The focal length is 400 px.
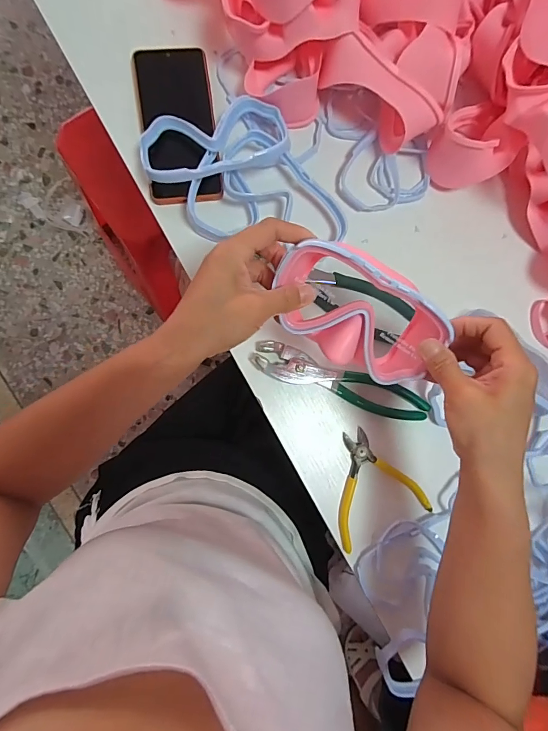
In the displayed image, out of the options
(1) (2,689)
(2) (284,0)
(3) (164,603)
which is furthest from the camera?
(2) (284,0)

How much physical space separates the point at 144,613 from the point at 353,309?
0.825ft

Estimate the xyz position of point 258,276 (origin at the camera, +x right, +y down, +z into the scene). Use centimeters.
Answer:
(-1.3, -7.5, 33.5)

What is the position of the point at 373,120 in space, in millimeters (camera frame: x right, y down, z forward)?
(115, -280, 453)

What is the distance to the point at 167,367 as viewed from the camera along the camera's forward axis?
0.915 feet

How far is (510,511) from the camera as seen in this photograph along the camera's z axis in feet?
0.931

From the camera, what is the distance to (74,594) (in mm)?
234

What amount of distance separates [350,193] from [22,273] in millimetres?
1094

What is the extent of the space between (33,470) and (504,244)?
54.2 cm

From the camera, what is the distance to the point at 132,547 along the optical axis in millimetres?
287

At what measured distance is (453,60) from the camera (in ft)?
1.226

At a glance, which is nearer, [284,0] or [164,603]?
[164,603]

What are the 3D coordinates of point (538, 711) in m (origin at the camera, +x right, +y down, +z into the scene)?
(0.251, 0.328, 0.375)

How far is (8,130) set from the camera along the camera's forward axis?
118.1cm

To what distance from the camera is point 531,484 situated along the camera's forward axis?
1.522ft

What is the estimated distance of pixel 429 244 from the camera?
467 millimetres

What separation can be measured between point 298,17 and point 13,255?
1.118 meters

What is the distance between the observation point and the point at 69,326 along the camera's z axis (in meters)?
1.165

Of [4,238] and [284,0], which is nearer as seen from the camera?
[284,0]

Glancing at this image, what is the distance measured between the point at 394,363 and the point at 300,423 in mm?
130

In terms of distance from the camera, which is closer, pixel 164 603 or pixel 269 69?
pixel 164 603

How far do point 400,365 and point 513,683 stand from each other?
252mm

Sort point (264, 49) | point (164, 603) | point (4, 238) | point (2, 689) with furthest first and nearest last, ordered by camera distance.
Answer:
point (4, 238), point (264, 49), point (164, 603), point (2, 689)
